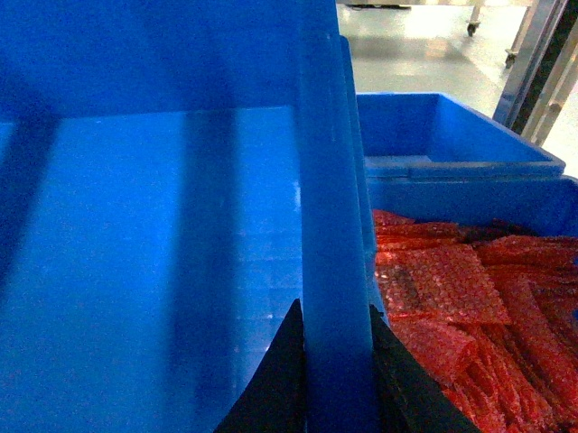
With the spot at x=108, y=119 set to zero depth, the blue crate at x=551, y=193 sits at 20.4 cm.
With the spot at x=331, y=188 set to zero depth, the spot at x=42, y=140 sits at 21.5 cm.
With the spot at x=155, y=14 set to zero depth, the spot at x=170, y=73 sits at 4.6 cm.
The estimated depth of the spot at x=247, y=357 from the camera is 22.8 cm.
The z-distance from the camera to the spot at x=139, y=401 is 21.9 cm.
From the spot at x=170, y=73 to the spot at x=42, y=140 it is 13.4 cm.
